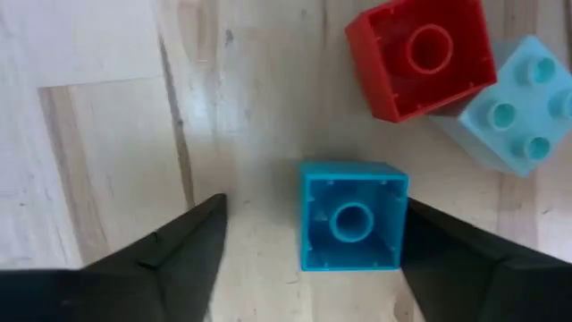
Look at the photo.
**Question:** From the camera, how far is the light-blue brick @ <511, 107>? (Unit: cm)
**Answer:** Close to 8.7 cm.

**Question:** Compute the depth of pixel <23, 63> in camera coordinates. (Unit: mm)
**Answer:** I'd say 95 mm.

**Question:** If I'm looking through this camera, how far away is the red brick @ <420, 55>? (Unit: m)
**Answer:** 0.085 m, roughly.

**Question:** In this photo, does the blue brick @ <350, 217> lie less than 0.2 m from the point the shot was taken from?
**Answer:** yes

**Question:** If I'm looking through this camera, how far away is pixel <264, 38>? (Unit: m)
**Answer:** Close to 0.099 m.

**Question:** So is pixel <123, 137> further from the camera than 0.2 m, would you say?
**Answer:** no

